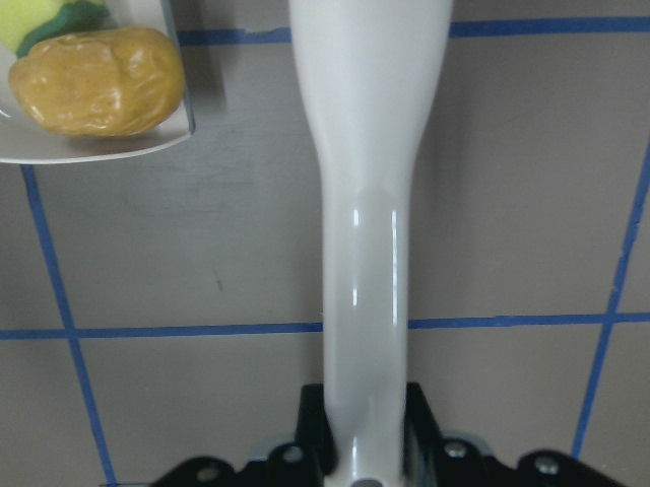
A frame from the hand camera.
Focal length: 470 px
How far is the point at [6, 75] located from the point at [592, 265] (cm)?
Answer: 46.8 cm
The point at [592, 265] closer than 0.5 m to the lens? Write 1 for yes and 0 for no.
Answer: 1
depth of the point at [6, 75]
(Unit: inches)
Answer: 12.7 in
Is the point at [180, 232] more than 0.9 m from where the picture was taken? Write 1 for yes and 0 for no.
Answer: 0
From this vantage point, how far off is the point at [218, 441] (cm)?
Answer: 46.4 cm
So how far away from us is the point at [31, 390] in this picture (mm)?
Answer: 437 mm
